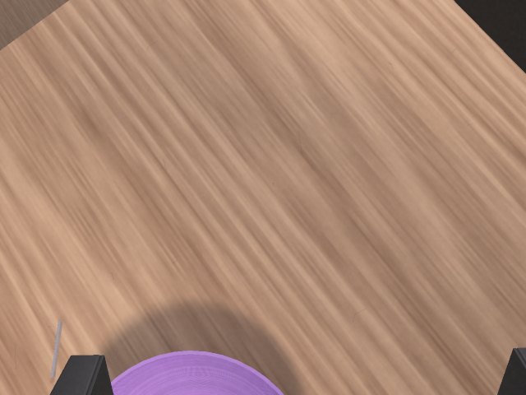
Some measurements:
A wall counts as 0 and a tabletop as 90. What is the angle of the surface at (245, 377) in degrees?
Roughly 42 degrees

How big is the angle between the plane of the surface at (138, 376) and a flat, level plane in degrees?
Roughly 55 degrees

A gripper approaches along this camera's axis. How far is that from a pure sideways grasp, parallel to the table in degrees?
Roughly 78 degrees

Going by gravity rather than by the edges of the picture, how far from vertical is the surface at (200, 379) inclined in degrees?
Roughly 55 degrees

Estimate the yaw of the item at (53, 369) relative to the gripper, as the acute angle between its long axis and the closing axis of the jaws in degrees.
Roughly 86 degrees

